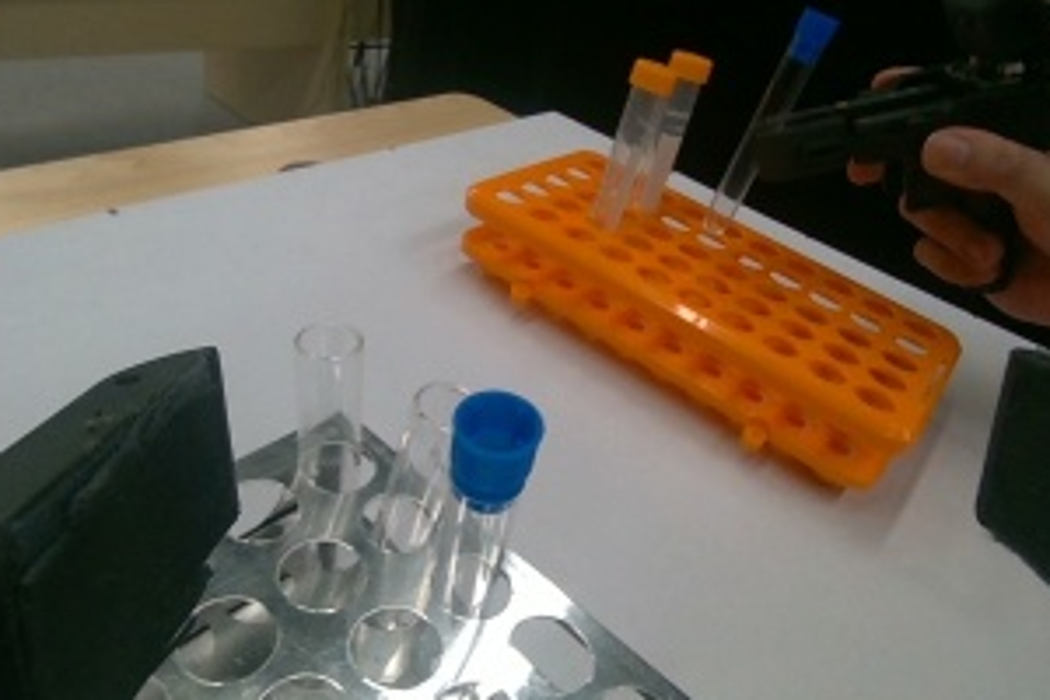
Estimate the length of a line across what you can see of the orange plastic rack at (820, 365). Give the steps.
Physical size ≈ 23.9 cm
Edges: (467, 192), (922, 427)
Apparent size = √((922 - 467)² + (427 - 192)²) = 512 px
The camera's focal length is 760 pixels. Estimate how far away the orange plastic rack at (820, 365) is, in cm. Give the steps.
Distance = focal length × physical size / apparent size = 760 × 23.9 / 512 = 35.5 cm
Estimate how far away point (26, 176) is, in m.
0.438
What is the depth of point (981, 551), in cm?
33.0
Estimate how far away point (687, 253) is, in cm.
40.4
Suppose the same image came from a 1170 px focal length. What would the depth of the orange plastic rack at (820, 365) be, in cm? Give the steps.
Distance = focal length × physical size / apparent size = 1170 × 23.9 / 512 = 54.6 cm
